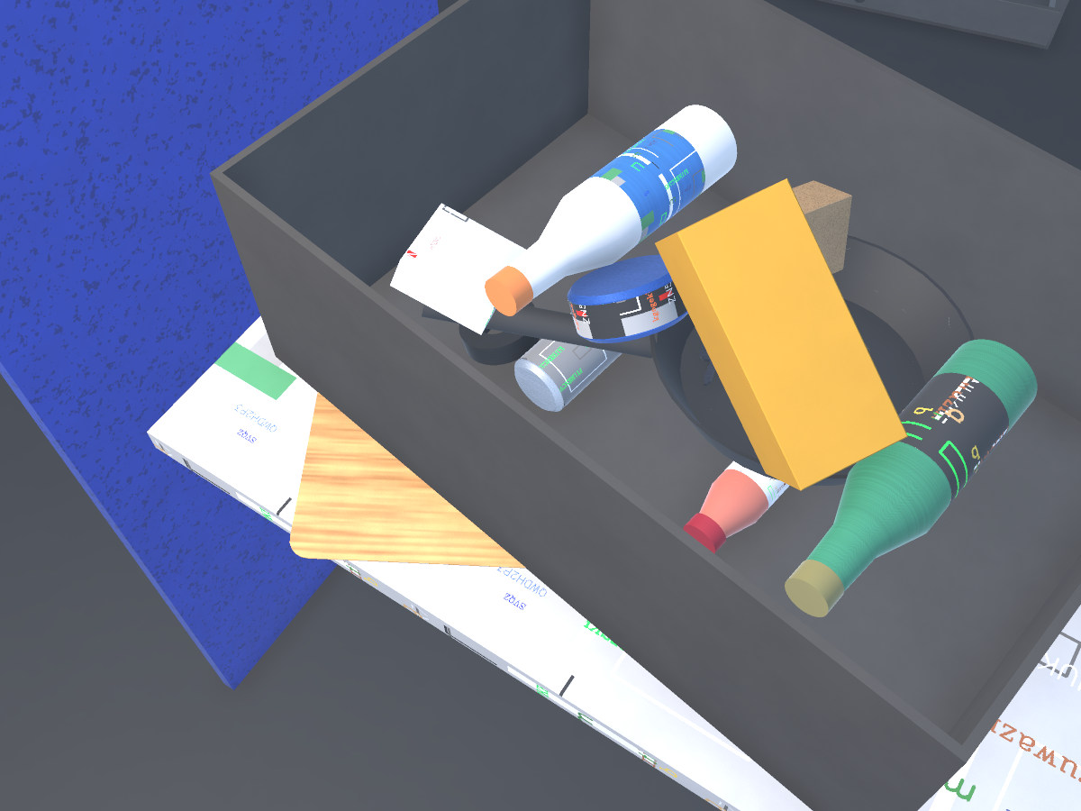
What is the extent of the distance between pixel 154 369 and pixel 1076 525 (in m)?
0.89

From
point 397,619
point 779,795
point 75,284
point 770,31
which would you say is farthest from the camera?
point 397,619

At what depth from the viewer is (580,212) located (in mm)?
814

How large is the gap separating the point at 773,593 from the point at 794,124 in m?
0.38

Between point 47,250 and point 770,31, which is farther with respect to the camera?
point 47,250

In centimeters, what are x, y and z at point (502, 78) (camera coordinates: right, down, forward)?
(-3.3, -27.9, 99.4)

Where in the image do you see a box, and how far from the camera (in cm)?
(782, 338), 69.3 cm

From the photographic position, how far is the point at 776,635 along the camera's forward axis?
2.099ft

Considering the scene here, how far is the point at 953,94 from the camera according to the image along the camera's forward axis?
242.3 cm

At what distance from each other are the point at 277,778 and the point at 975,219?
1.27 meters

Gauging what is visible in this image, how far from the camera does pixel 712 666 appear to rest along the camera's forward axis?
739mm

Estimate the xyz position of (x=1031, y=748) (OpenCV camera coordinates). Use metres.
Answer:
(0.338, 0.236, 0.801)

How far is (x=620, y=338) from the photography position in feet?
2.59

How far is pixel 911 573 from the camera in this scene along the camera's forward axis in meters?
0.87

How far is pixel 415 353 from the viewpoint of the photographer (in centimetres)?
75.0

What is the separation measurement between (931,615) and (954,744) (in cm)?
27.9

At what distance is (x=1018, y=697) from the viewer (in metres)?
0.82

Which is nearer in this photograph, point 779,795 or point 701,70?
point 779,795
